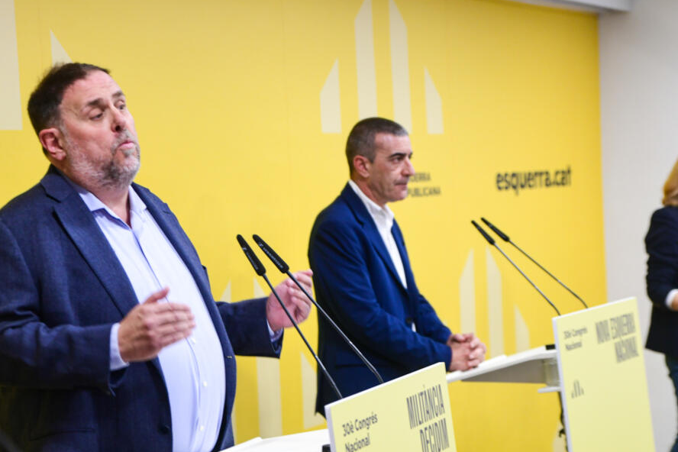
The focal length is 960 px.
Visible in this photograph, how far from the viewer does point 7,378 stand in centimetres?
195

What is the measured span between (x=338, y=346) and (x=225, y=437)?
88 centimetres

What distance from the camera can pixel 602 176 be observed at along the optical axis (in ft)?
20.7

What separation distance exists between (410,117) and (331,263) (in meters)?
1.60

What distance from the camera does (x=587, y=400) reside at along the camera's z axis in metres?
2.94

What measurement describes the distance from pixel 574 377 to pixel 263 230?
1441 millimetres

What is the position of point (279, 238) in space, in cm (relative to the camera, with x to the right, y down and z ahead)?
(-24, 5, 388)

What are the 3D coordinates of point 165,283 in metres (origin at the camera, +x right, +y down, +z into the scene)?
(-0.41, 0.14, 2.26)

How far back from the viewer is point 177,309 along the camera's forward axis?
6.06 ft

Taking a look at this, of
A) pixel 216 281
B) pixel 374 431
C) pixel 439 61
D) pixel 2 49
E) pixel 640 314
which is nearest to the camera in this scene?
pixel 374 431

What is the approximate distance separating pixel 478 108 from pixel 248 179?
1.79 meters

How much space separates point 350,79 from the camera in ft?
13.9

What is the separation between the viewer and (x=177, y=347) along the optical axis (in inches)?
87.2

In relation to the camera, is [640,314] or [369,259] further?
[640,314]

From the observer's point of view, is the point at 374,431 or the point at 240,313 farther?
the point at 240,313

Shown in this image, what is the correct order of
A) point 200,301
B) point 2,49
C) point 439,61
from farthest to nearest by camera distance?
point 439,61, point 2,49, point 200,301

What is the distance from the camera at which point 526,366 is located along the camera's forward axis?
309cm

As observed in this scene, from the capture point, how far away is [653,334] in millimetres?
4285

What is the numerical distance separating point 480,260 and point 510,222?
38 centimetres

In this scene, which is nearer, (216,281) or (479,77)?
(216,281)

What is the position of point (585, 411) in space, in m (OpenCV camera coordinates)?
(0.75, 0.57, 2.92)

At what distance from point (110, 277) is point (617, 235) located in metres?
4.71

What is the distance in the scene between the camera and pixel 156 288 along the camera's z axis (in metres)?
2.23
